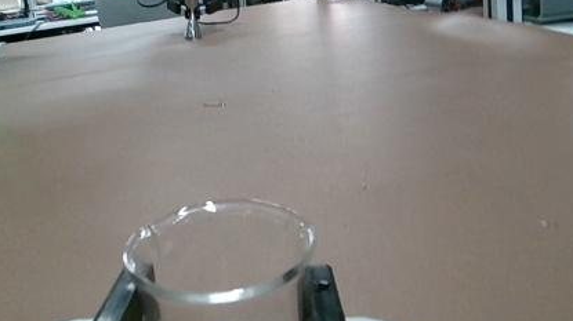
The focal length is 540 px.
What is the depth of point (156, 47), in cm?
114.3
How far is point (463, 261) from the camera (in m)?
0.239
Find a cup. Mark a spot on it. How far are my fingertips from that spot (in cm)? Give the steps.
Where the fingertips would meet: pixel (229, 288), depth ≈ 16.4 cm
Cup: pixel (216, 267), depth ≈ 16.4 cm
Forward = object depth − fingertip depth = 16.4 − 16.4 = 0.0 cm
Right of the fingertips ≈ -0.4 cm
Down from the fingertips ≈ -0.6 cm
Total distance = √(forward² + right² + down²) = √(0.0² + (-0.4)² + (-0.6)²) = 0.7 cm
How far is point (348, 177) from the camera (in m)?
0.346
